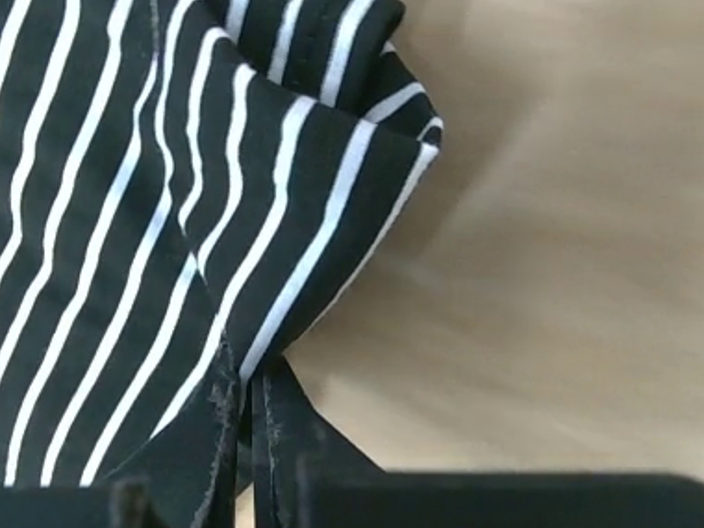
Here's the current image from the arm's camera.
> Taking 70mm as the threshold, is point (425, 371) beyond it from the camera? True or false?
True
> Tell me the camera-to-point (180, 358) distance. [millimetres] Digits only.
172
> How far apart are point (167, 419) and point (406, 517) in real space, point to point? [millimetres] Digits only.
156
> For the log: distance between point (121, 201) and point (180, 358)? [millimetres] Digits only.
40
